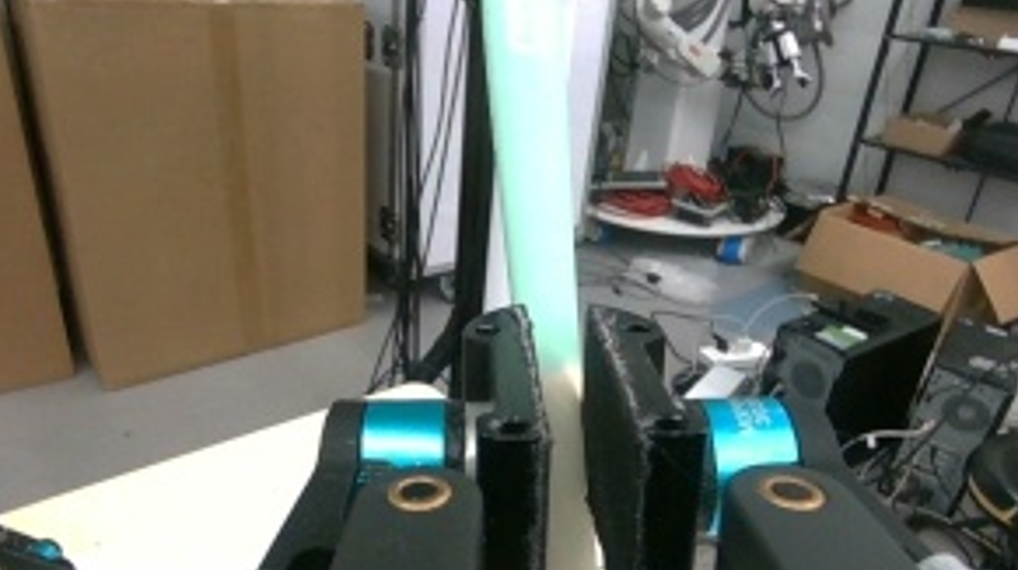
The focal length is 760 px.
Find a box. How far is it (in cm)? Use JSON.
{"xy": [197, 82], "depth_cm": 173.5}
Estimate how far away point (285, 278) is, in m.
2.088
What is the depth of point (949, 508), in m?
1.553
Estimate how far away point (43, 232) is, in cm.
175.9
